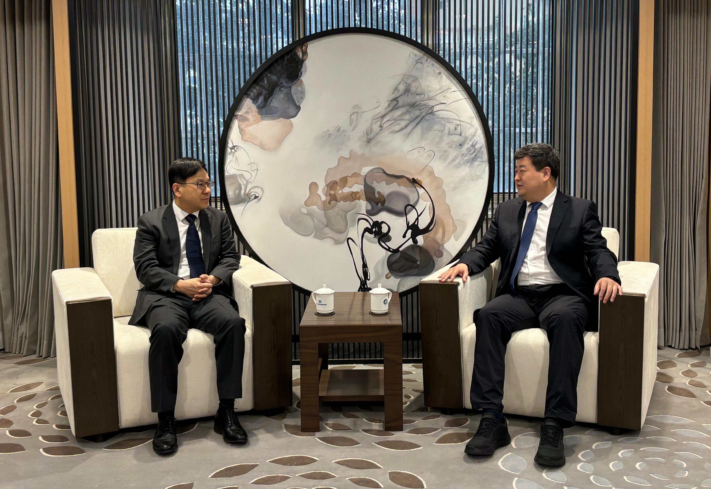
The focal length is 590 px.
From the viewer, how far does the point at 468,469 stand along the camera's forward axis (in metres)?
2.14

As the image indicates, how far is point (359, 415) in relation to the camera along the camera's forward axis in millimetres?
2686

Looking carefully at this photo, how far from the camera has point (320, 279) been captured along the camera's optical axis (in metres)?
3.43

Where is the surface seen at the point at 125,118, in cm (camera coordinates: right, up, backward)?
(-129, 71, -333)

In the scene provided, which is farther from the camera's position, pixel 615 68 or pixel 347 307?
pixel 615 68

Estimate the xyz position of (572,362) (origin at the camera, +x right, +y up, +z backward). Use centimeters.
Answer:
(85, -46, -231)

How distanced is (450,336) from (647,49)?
77.4 inches

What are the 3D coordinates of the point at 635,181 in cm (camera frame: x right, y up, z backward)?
(156, 35, -329)

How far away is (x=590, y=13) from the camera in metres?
3.27

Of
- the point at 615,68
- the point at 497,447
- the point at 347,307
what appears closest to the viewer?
the point at 497,447

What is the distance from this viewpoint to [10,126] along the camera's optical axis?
3.40 metres

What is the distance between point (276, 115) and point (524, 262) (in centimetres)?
159

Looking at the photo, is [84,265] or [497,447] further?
[84,265]

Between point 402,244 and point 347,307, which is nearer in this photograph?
point 347,307

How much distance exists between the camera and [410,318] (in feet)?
11.6

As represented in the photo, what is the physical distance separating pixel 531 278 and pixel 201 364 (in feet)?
4.94

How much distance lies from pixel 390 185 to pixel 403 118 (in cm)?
39

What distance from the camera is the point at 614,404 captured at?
2.39 meters

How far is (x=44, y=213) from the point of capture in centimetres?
340

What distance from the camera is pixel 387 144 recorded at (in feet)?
11.0

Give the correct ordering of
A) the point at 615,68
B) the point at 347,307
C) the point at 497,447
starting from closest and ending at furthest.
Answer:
1. the point at 497,447
2. the point at 347,307
3. the point at 615,68

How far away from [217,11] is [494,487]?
278 centimetres

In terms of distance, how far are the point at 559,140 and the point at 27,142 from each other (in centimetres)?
302
